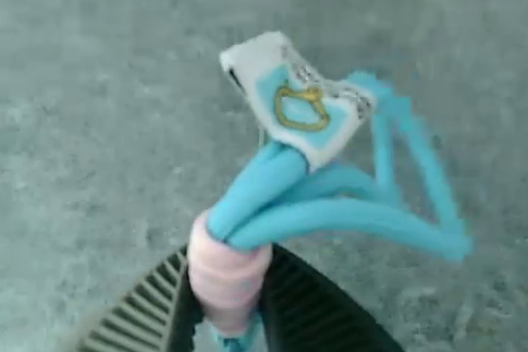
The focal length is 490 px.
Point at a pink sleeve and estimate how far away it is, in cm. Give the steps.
Position in the image: (224, 276)
Opposite edges: (189, 264), (260, 288)
Apparent size = √((260 - 189)² + (288 - 264)²) = 75 px
Real size ≈ 1.6 cm
Distance from the camera = focal length × real size / apparent size = 490 × 1.6 / 75 = 10.5 cm
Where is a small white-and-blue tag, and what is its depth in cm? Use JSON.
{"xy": [298, 102], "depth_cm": 9.4}
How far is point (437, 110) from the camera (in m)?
0.190
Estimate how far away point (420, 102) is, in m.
0.190
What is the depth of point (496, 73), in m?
0.189
